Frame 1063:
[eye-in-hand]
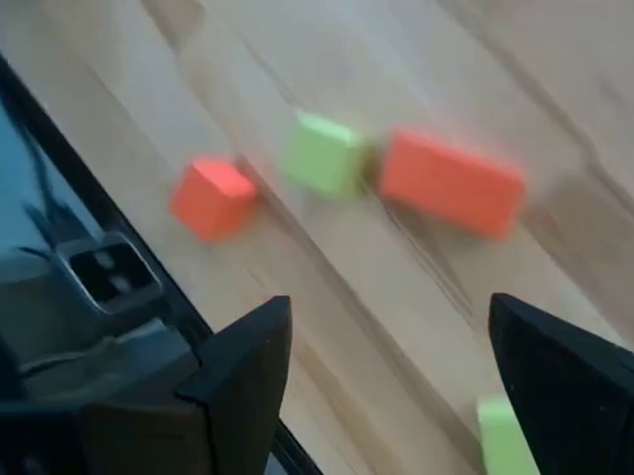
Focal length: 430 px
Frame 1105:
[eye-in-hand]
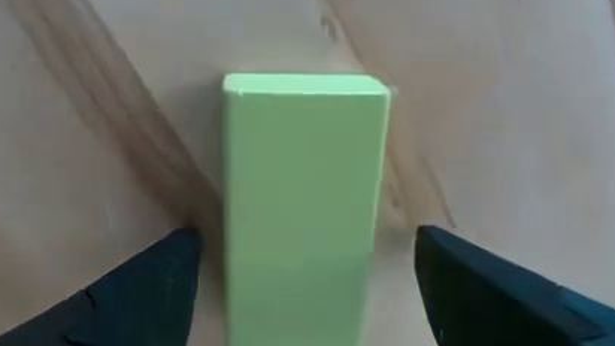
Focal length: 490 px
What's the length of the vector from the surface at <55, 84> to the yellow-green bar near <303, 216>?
roughly 54 mm
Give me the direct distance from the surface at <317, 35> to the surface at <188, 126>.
roughly 31 mm
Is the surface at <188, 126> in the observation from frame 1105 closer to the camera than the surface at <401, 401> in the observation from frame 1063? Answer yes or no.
yes
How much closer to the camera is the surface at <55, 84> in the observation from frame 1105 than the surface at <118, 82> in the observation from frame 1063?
183 mm
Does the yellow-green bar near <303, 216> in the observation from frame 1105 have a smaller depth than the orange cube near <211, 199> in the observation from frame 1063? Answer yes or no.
yes
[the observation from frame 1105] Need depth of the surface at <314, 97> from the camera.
roughly 84 mm
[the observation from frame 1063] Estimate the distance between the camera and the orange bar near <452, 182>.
roughly 184 mm
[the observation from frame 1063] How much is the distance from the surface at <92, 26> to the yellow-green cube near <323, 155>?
roughly 187 mm
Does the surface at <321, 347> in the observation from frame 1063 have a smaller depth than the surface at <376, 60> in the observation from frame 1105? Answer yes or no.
no
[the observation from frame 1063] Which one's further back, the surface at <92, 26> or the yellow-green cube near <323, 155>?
the surface at <92, 26>
